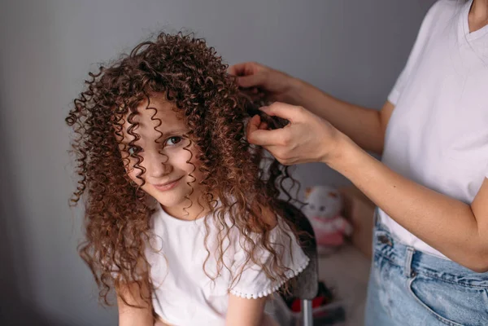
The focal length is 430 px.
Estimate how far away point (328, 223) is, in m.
1.689
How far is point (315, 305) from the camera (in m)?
1.544
